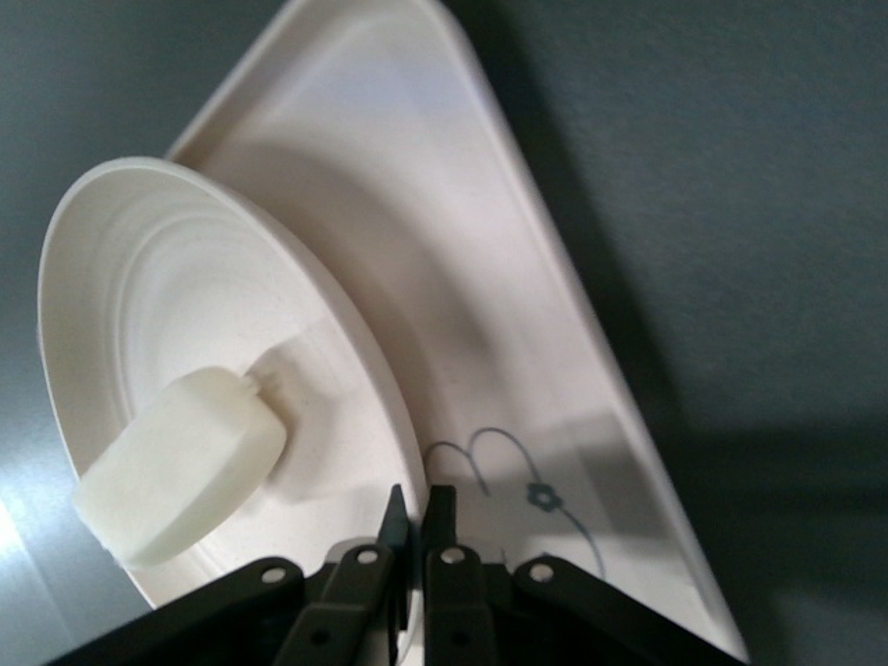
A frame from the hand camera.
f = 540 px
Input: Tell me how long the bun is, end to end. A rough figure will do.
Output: close to 7 cm
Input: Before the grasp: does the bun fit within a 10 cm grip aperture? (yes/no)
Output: Yes.
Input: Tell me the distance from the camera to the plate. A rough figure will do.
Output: Depth: 20 cm.
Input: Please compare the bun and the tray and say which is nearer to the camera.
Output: the tray
